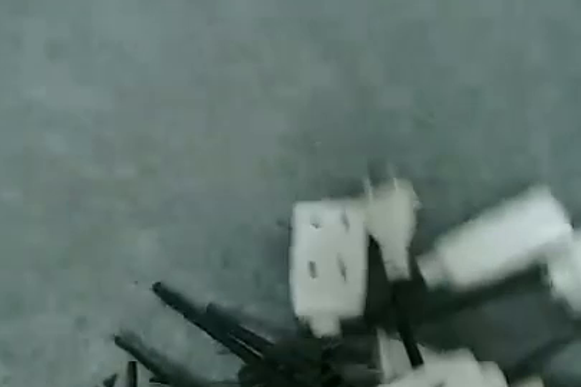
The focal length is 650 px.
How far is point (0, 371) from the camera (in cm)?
28.6
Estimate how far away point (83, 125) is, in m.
0.312
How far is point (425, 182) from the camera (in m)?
0.276
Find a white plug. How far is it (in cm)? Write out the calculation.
Position in the image: (498, 244)
Edge pixels: (426, 282), (564, 209)
Size in the image = √((564 − 426)² + (282 − 209)²) = 156 px
Real size ≈ 6.2 cm
Depth = focal length × real size / size in the image = 650 × 6.2 / 156 = 25.8 cm
